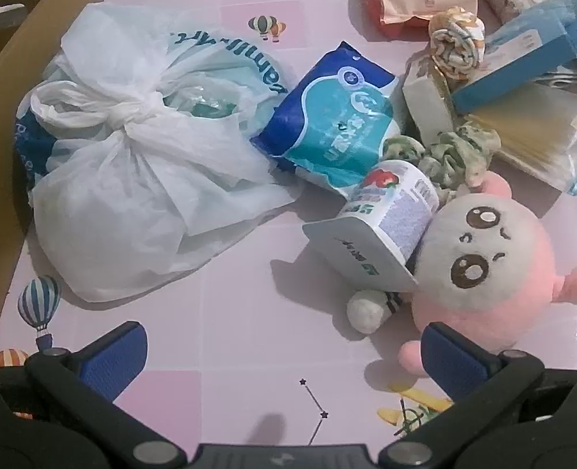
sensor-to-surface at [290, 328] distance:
26.6cm.
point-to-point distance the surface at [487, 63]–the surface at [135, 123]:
26.4cm.
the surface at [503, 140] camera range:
28.2cm.
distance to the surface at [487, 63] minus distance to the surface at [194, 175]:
6.0cm.
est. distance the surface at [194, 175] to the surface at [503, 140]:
21.6cm.
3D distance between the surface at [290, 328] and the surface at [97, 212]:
13.6cm.
